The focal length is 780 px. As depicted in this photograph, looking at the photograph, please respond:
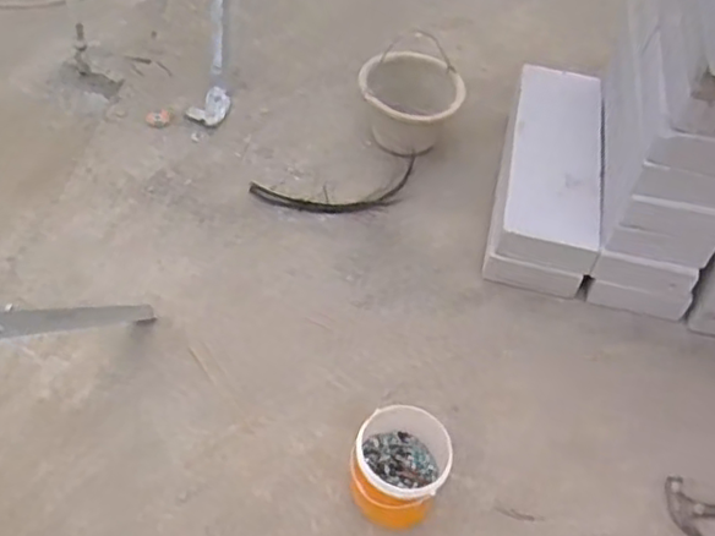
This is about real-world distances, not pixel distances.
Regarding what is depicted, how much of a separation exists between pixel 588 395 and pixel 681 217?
0.40m

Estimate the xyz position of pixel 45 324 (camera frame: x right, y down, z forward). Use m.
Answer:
(-0.434, 0.079, 1.074)

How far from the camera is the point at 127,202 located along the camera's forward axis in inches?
71.70

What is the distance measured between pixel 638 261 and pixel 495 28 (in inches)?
43.32

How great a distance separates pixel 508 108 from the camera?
6.965 ft

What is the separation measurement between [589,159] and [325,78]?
0.76m

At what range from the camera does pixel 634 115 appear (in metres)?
1.66

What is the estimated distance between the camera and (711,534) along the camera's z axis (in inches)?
55.90

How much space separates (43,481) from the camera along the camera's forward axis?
1.35m

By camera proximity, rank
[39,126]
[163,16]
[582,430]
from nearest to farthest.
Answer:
[582,430] < [39,126] < [163,16]

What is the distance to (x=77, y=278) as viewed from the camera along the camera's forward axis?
5.448ft

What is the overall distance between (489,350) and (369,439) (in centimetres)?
39.6

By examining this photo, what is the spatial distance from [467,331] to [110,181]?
91.7 cm

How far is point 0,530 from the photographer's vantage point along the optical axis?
51.27 inches

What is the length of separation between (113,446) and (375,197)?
2.720ft

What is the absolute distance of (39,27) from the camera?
224.2 centimetres

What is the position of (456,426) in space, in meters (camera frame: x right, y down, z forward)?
(0.189, 0.305, 1.506)

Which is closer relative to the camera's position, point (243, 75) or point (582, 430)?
point (582, 430)

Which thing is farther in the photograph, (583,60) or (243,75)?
(583,60)

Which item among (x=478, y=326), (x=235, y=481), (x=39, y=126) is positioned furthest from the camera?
(x=39, y=126)

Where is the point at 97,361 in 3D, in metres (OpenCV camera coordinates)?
(-0.515, 0.185, 1.530)

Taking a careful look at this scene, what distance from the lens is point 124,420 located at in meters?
1.46
